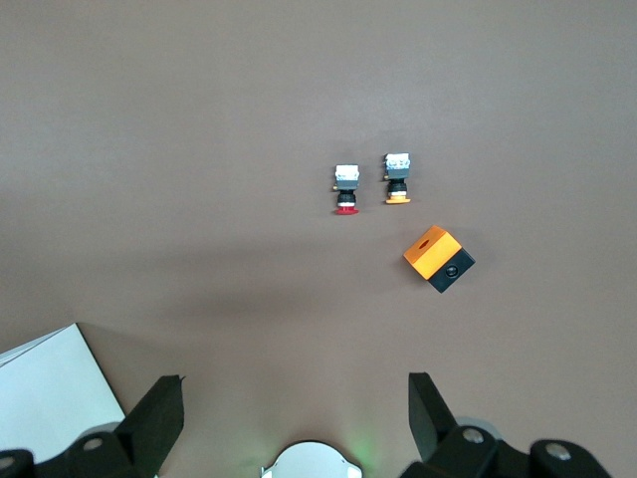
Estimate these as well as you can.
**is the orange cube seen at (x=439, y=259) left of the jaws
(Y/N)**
N.

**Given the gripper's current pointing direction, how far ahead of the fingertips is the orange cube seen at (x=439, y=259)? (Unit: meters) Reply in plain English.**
Depth-wise, along the approach, the orange cube seen at (x=439, y=259) lies in front of the fingers by 0.405m.

